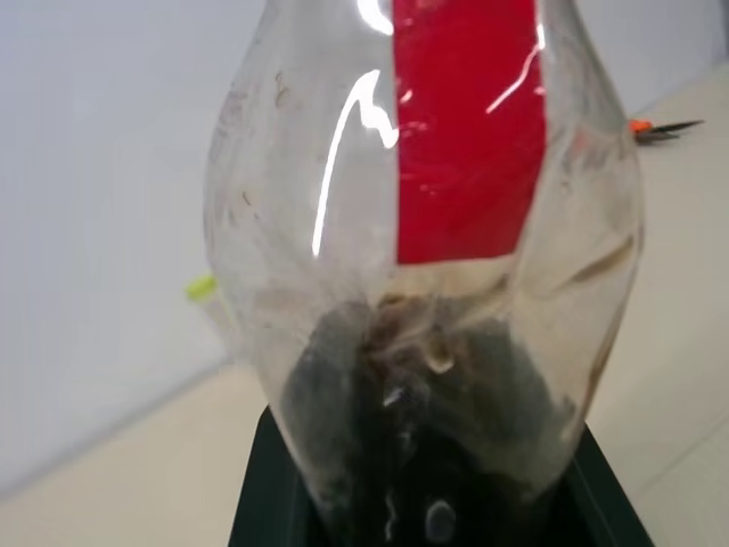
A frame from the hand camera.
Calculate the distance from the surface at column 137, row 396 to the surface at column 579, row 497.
Around 535 mm.

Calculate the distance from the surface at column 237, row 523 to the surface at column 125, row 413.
Around 526 mm.

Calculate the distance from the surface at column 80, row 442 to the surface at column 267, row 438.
Around 545 mm.

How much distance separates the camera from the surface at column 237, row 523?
Looks like 57 mm.

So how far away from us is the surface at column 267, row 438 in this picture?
Estimated at 64 mm.

